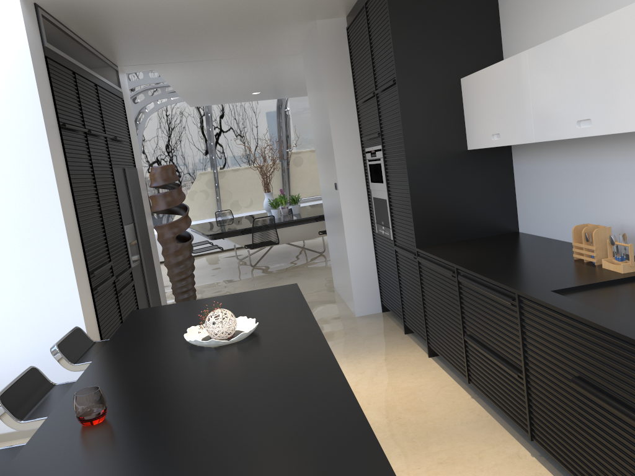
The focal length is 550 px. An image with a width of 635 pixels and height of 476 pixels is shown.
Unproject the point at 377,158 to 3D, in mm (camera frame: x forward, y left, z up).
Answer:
(4809, -523, 691)

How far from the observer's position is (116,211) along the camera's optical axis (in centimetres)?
502

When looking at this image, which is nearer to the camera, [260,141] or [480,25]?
[480,25]

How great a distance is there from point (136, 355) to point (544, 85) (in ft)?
8.09

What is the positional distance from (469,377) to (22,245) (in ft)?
9.89

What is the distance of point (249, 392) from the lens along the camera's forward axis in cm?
182

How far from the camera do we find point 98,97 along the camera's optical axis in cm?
495

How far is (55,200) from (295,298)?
1.80 meters

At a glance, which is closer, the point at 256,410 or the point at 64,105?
the point at 256,410

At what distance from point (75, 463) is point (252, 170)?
10.7 meters

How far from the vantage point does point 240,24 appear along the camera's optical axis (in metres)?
4.95

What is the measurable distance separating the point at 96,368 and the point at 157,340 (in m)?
0.34

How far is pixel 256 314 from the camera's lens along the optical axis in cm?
282

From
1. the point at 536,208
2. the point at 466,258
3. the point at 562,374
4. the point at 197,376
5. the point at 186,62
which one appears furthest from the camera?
the point at 186,62

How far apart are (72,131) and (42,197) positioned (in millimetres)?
728

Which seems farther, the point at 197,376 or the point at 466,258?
the point at 466,258

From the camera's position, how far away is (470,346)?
3318 millimetres

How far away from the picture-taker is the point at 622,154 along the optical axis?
2.92 meters

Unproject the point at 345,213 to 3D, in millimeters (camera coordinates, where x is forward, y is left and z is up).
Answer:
(5422, -272, 241)

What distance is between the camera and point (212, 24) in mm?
4825

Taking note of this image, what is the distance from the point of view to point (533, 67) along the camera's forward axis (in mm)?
3019

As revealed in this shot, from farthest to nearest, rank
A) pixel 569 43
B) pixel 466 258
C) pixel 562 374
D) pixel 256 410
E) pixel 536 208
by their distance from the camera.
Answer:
pixel 536 208
pixel 466 258
pixel 569 43
pixel 562 374
pixel 256 410

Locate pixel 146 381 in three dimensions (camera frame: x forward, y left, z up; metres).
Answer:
(2.07, 0.64, -0.54)
